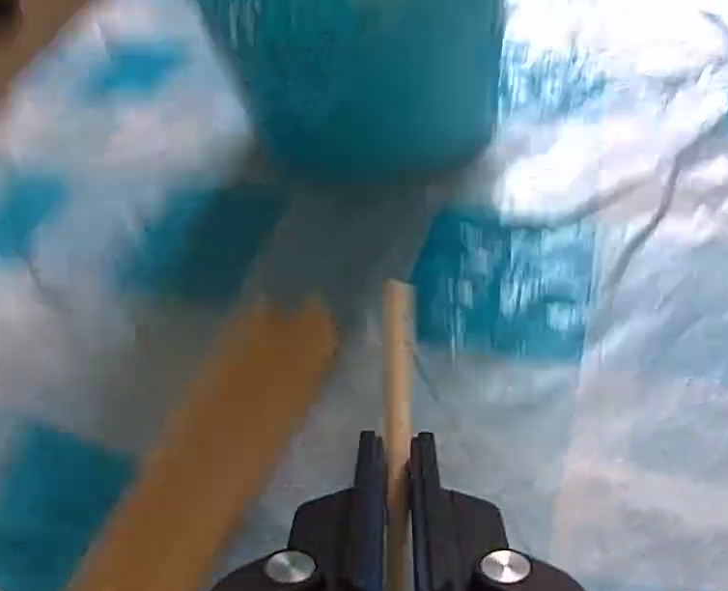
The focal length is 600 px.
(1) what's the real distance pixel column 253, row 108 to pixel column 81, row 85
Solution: 17 cm
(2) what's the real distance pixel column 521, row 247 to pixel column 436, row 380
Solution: 5 cm
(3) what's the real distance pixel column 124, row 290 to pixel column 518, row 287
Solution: 14 cm
